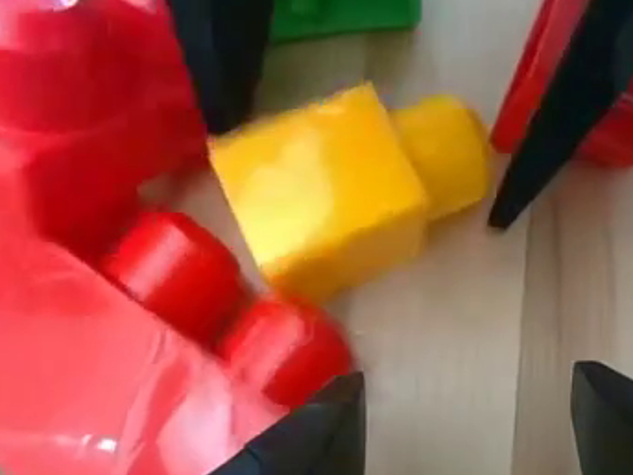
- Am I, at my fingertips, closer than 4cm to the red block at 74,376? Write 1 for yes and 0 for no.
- 0
